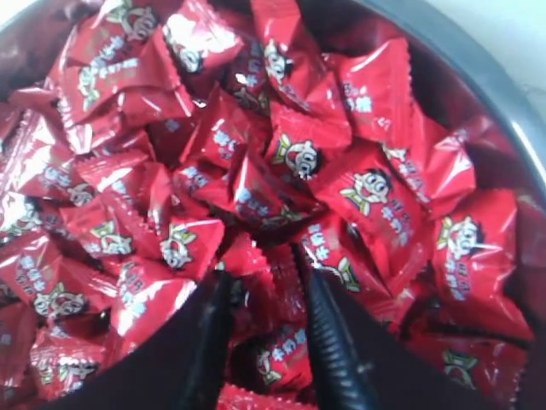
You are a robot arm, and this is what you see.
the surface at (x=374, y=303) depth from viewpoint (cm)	12.7
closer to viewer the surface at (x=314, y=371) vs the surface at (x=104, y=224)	surface at (x=314, y=371)
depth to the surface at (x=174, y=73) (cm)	12.8
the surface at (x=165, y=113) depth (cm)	13.0
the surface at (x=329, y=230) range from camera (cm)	13.4
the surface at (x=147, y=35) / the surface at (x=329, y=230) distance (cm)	8.5
